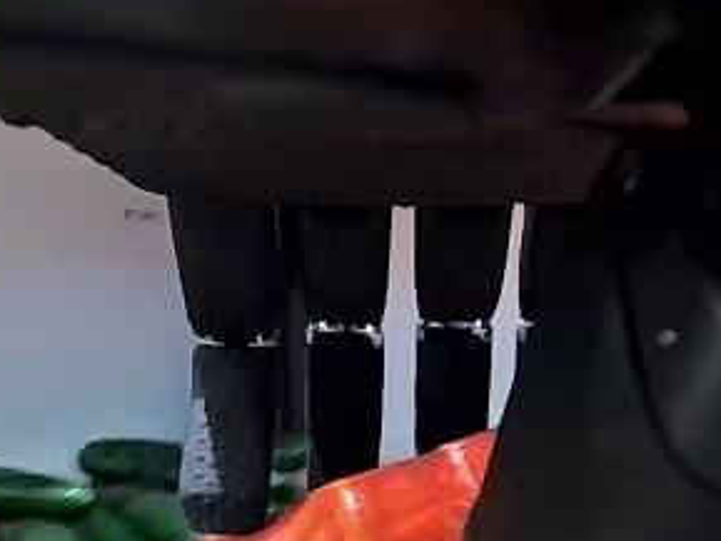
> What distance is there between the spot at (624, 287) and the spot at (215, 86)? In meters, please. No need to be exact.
approx. 0.04 m
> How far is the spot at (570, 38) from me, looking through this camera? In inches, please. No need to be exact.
approx. 2 in
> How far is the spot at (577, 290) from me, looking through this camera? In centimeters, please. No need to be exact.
approx. 6 cm
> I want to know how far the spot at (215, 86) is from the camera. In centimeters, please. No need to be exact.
approx. 6 cm
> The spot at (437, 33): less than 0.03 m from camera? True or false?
false
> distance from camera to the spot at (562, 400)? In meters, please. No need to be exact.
approx. 0.06 m
